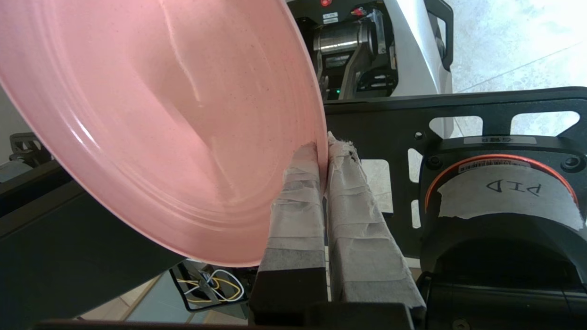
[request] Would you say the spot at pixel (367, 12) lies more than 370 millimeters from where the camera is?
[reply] Yes
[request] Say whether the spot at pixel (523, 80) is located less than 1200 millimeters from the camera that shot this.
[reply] Yes
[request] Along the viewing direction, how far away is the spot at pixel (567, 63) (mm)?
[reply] Roughly 841 millimeters
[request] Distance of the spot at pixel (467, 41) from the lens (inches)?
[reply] Roughly 35.5 inches
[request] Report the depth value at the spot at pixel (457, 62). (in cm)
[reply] Roughly 94.0 centimeters
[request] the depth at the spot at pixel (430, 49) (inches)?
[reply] Roughly 29.5 inches
